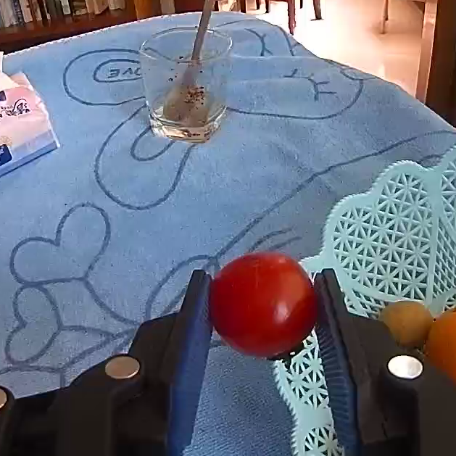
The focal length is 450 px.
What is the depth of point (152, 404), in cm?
7.2
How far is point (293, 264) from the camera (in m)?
0.116
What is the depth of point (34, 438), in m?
0.062
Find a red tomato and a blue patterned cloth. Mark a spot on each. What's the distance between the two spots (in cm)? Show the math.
Red tomato: pixel (261, 297), depth ≈ 10.8 cm
Blue patterned cloth: pixel (68, 228), depth ≈ 27.9 cm
Offset across the image ≈ 13.1 cm
Depth offset = 27.9 − 10.8 = 17.1 cm
Distance = √(offset across the image² + depth offset²) = √(13.1² + 17.1²) = 21.5 cm
